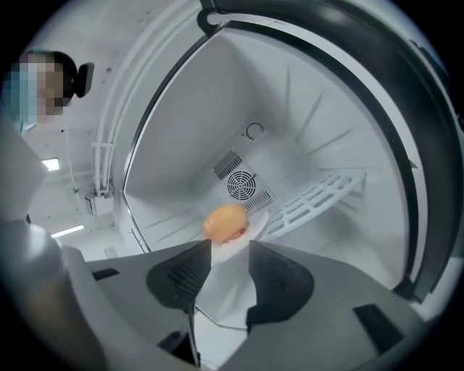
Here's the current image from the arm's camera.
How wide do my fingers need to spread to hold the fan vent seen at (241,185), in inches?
3.2 in
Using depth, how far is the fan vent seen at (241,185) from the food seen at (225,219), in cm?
16.0 cm
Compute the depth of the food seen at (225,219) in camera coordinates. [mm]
162 mm
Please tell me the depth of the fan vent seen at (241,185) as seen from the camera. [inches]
12.1 in
